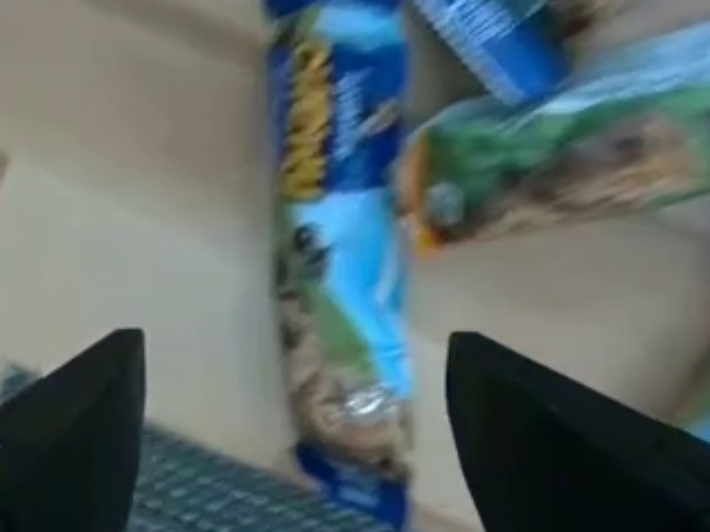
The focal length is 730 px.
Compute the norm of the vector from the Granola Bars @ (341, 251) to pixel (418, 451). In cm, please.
7.0
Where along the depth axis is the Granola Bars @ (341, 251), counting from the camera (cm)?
16.1
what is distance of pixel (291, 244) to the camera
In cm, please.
15.9
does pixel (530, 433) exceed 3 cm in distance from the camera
yes
